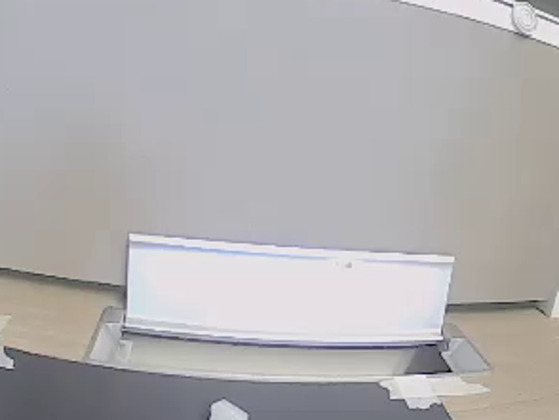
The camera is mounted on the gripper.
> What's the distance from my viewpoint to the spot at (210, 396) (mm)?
368 millimeters
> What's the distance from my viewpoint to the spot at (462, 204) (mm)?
510 millimeters
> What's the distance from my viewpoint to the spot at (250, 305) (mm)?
495 millimeters
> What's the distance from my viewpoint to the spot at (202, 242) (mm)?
485 millimeters
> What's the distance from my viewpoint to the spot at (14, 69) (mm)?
431 millimeters
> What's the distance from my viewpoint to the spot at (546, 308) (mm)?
561 millimeters
